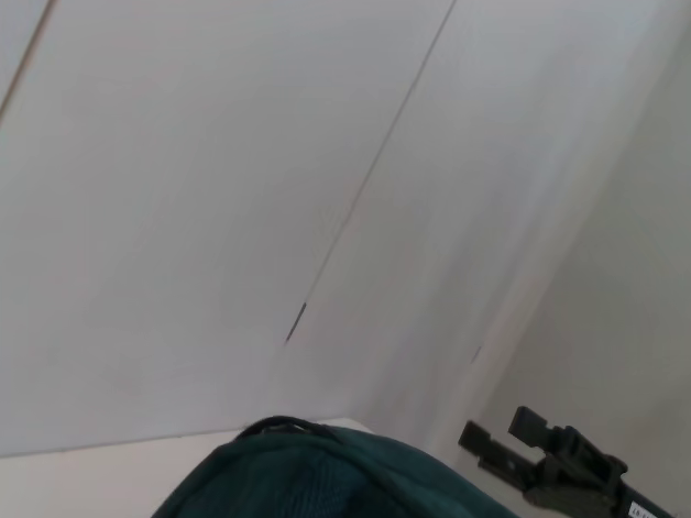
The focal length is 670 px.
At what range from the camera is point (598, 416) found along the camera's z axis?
1.508m

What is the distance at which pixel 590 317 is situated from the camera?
5.105ft

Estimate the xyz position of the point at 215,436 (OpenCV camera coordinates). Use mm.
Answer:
(-121, 164, 621)

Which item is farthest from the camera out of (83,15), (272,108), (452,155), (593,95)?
(593,95)

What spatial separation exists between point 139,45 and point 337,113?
0.216 meters

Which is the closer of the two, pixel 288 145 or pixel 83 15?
pixel 83 15

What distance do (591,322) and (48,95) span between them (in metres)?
1.423

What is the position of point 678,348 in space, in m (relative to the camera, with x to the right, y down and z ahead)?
(0.717, 0.193, 1.470)

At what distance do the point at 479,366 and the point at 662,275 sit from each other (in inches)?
19.53

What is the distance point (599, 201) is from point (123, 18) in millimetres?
1426

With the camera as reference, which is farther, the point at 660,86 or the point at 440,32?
the point at 660,86

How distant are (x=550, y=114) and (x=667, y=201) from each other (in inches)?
26.31

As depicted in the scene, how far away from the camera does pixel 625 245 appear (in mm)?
1555

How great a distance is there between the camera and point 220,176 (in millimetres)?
478

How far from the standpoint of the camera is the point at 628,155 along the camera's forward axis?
1.591 meters

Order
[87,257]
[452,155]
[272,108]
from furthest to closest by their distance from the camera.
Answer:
[452,155]
[272,108]
[87,257]

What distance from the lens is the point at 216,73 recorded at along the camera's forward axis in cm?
43.3

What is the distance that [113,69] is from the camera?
37.0cm

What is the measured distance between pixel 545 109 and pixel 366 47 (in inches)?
20.14

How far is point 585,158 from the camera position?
52.07 inches

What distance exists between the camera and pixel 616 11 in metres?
1.068

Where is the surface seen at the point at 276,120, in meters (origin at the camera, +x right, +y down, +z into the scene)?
(-0.052, -0.104, 0.502)

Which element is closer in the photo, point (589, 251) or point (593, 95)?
point (593, 95)
